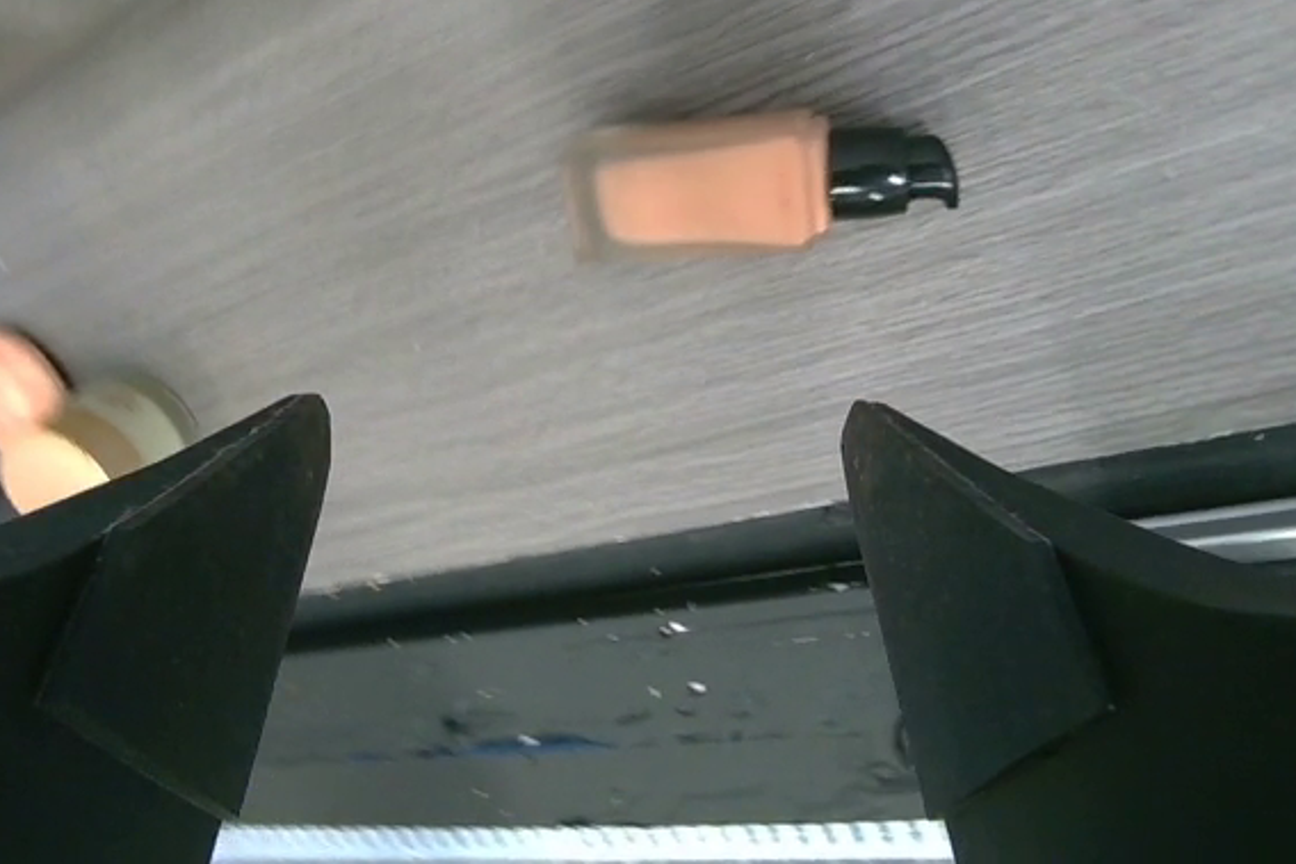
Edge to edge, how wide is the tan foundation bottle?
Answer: 0.033 m.
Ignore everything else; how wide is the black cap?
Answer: 0.021 m.
